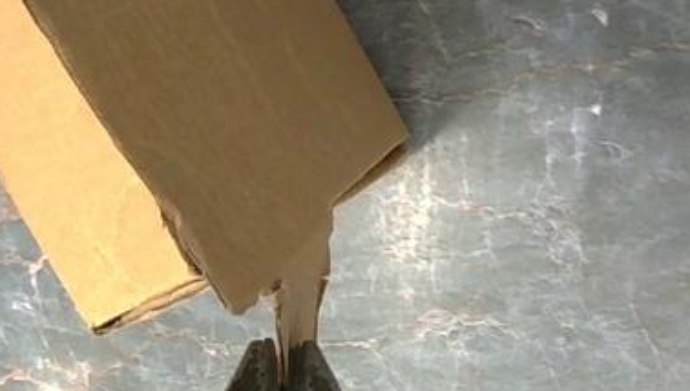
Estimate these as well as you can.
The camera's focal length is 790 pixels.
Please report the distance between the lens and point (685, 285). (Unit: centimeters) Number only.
22
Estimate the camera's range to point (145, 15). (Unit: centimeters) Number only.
18
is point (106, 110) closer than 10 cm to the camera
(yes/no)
No
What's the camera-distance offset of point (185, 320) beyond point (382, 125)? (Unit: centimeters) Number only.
7
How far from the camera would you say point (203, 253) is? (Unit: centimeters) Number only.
17
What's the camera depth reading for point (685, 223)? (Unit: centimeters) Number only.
22
